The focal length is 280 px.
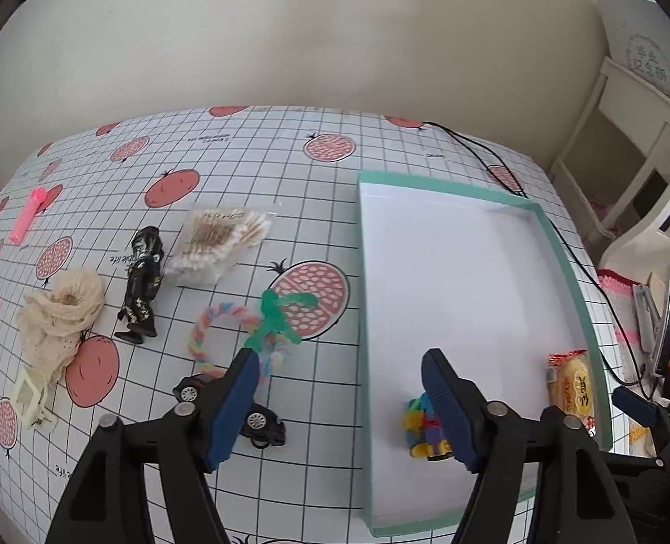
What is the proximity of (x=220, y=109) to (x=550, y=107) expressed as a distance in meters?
0.610

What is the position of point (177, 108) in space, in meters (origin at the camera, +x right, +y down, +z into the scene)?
(-0.324, -0.340, 0.444)

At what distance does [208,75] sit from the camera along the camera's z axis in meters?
0.396

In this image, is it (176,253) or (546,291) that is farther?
(546,291)

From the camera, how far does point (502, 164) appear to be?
369mm

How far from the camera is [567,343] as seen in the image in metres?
0.205

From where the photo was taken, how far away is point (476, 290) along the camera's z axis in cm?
23.0

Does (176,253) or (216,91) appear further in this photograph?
(216,91)

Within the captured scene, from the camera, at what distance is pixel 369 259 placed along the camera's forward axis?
0.239 metres

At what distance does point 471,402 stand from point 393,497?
0.123 m

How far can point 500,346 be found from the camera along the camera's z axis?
0.201 meters

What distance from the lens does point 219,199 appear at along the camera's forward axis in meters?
0.272

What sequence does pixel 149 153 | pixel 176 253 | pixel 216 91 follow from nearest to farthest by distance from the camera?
pixel 176 253, pixel 149 153, pixel 216 91

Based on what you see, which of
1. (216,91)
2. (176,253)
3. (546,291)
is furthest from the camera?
(216,91)

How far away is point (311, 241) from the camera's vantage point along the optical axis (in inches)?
9.78

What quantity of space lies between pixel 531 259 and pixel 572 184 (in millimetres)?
309

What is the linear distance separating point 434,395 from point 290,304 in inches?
5.51

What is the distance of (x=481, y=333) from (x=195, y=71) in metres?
0.603

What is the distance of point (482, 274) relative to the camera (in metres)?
0.241

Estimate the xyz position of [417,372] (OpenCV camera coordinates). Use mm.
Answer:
(59, 72, 188)

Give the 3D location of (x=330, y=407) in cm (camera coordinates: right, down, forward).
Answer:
(-0.3, 9.0, 17.3)

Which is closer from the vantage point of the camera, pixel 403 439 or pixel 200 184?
pixel 403 439

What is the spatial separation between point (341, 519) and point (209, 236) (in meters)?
0.225
